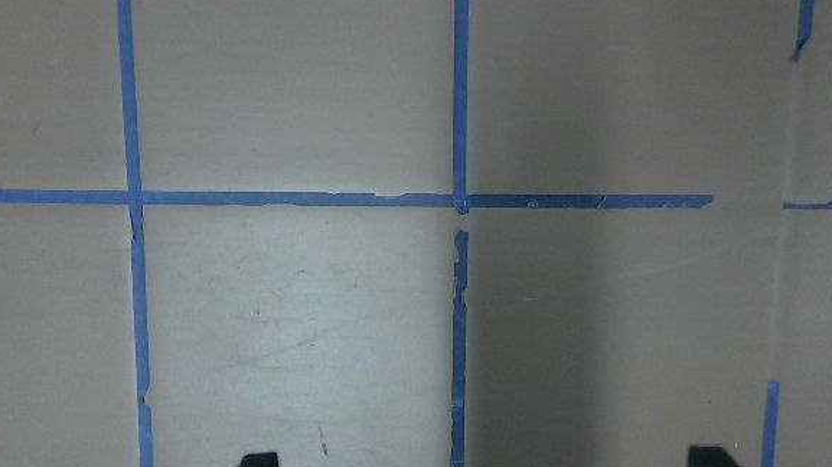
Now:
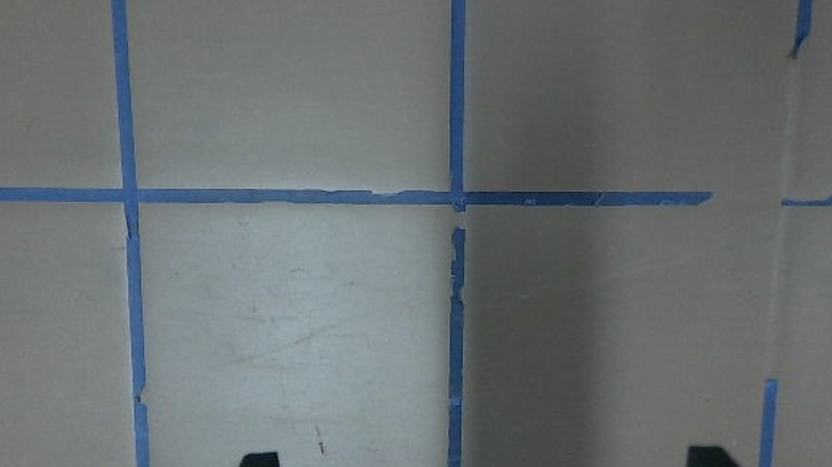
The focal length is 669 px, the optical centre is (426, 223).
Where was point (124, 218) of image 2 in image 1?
[129, 220]
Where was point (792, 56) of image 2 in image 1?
[793, 60]
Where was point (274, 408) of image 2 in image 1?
[277, 410]
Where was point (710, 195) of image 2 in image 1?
[711, 198]
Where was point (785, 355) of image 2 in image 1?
[786, 357]
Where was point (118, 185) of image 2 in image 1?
[123, 187]
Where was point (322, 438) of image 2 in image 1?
[325, 440]
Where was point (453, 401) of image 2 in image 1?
[456, 403]
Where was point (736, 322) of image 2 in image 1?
[737, 324]
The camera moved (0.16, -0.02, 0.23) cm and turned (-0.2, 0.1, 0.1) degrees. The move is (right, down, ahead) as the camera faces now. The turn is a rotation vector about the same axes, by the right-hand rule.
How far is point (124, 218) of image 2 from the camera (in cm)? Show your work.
Same point in image 1: (129, 220)
Lens distortion: small
Without the rotation = (129, 220) rotated by (0.2, -0.1, -0.1) degrees = (128, 218)
Disparity in x = 128 − 124 = 4 px, too small to triangulate
Depth by eye ≈ 49.2 cm
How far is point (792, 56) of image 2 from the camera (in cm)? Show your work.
Same point in image 1: (793, 60)
Lens distortion: small
Without the rotation = (793, 60) rotated by (0.2, -0.1, -0.1) degrees = (792, 57)
Disparity in y = 57 − 56 = 1 px, too small to triangulate
Depth by eye ≈ 47.7 cm
